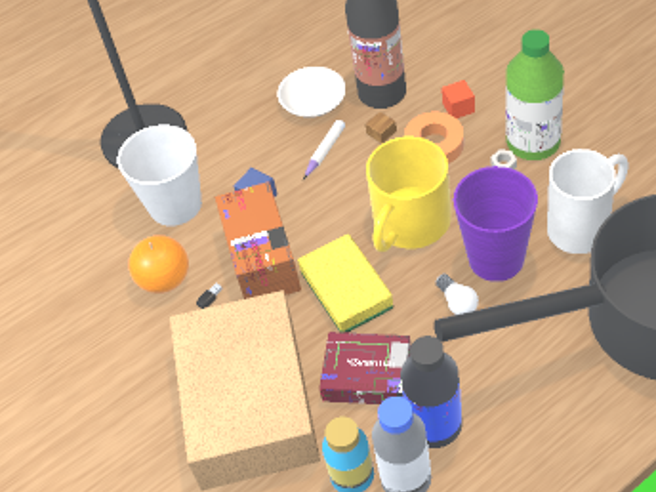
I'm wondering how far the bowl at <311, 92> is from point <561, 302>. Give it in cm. About 48.3 cm.
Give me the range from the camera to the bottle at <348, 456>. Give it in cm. About 107.0 cm.
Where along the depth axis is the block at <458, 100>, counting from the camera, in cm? About 137.0 cm.
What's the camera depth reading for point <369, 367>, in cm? About 117.3 cm.
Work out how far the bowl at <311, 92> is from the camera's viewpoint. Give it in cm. About 144.2 cm.
